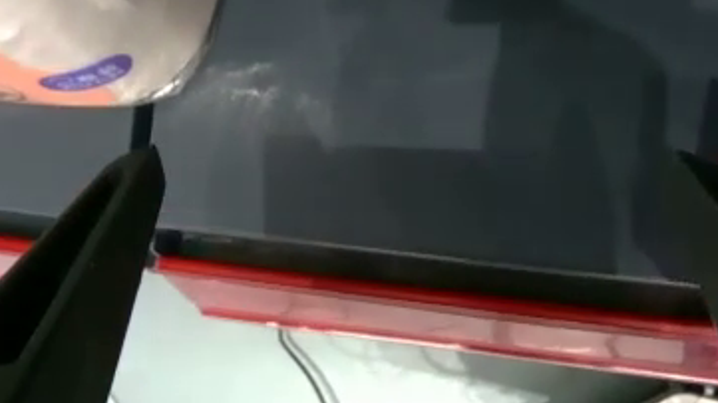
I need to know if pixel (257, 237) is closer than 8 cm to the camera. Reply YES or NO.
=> NO.
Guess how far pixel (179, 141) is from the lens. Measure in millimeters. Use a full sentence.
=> Measured from the camera, pixel (179, 141) is 199 mm away.
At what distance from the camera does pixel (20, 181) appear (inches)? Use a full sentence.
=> The distance from the camera to pixel (20, 181) is 8.2 in.
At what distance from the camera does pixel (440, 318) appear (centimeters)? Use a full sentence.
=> Seen from the camera, pixel (440, 318) lies at a depth of 18.4 cm.
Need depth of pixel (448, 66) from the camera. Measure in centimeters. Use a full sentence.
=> In camera coordinates, pixel (448, 66) has a depth of 18.3 cm.
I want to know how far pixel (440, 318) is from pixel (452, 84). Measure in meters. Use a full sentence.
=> The distance of pixel (440, 318) from pixel (452, 84) is about 0.066 m.
